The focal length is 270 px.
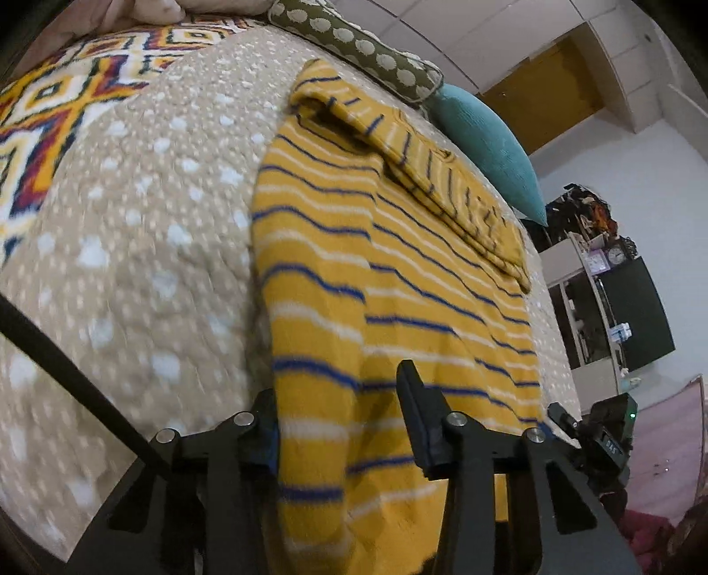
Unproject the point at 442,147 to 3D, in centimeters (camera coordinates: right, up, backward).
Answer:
(18.0, 29.7, -46.2)

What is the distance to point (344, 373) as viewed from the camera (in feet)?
0.326

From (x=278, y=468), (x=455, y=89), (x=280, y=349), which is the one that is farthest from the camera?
(x=455, y=89)

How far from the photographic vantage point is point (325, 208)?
0.503 feet

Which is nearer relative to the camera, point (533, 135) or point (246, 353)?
point (246, 353)

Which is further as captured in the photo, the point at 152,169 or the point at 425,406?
the point at 152,169

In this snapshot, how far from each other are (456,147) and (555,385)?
0.516 meters

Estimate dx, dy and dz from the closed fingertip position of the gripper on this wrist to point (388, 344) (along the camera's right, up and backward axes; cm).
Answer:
(2.0, 0.9, -1.5)

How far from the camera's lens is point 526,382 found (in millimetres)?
238

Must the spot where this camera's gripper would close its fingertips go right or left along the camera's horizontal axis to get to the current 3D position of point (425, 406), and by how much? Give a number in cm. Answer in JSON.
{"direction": "right", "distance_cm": 2.5}

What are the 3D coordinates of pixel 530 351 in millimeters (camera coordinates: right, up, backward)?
(203, -62, -257)

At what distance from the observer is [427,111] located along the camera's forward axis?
1.818 ft

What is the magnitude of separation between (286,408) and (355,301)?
58mm

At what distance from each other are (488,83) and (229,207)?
2.326 metres

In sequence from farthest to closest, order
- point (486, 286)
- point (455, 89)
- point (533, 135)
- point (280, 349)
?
point (533, 135) > point (455, 89) > point (486, 286) > point (280, 349)

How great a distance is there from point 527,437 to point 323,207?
0.149 meters

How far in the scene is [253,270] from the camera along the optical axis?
0.421ft

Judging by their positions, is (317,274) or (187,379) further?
(317,274)

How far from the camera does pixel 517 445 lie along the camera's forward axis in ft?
0.214

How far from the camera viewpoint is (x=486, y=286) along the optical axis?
0.272 metres

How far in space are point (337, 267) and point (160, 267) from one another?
0.082 metres

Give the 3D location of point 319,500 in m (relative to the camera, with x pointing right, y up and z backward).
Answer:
(-0.010, -0.065, -0.070)

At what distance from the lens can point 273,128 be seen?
0.602 feet

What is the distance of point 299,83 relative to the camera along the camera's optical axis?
20.1 cm

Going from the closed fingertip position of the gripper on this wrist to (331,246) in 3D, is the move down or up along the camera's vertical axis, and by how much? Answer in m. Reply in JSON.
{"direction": "up", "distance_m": 0.060}

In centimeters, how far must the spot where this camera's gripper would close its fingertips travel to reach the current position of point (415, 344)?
4.6

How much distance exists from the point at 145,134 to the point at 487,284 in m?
0.334
